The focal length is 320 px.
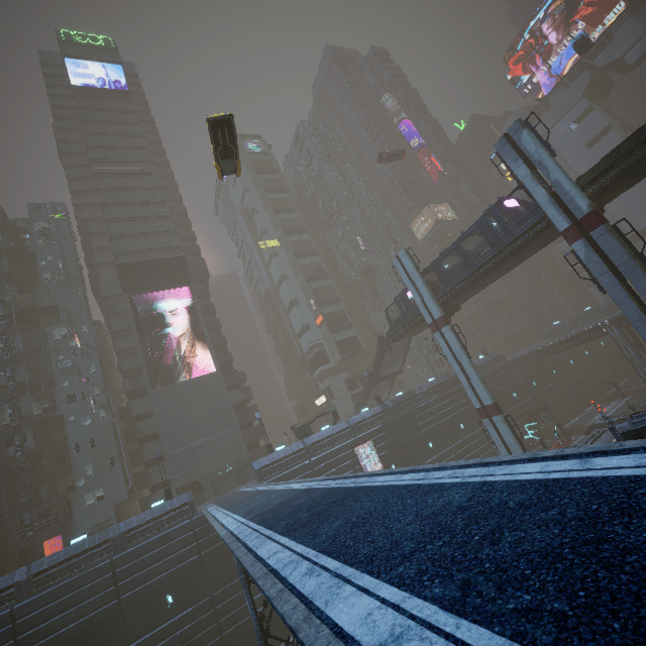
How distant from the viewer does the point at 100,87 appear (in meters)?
56.3

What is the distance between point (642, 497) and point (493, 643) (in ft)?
7.64

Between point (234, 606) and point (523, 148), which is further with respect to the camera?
point (234, 606)

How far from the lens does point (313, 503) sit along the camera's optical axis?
10.6m

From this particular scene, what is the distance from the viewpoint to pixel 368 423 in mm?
38625

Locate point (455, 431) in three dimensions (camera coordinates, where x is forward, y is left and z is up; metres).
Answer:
(42.16, -17.32, -14.16)

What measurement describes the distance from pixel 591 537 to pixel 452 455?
138 ft

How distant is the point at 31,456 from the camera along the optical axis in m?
37.1

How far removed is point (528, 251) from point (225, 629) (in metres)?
39.3

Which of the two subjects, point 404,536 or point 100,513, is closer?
point 404,536

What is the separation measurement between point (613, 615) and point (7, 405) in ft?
172

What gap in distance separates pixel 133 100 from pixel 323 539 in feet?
289

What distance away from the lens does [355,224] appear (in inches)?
2958

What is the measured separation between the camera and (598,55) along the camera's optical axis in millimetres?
68188

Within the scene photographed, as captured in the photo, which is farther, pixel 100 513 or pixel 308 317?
pixel 308 317

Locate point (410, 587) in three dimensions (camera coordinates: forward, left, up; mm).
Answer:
(3652, -987, -2996)

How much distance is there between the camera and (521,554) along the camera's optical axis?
3355 mm

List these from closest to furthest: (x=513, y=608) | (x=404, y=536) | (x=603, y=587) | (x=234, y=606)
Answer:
(x=603, y=587) → (x=513, y=608) → (x=404, y=536) → (x=234, y=606)

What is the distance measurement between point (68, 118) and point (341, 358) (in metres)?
67.4

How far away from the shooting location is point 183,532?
27703 millimetres

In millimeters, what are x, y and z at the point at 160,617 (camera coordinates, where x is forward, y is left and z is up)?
(25125, 12602, -22887)

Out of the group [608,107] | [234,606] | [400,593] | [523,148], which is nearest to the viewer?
[400,593]

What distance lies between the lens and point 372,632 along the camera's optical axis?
3227 millimetres
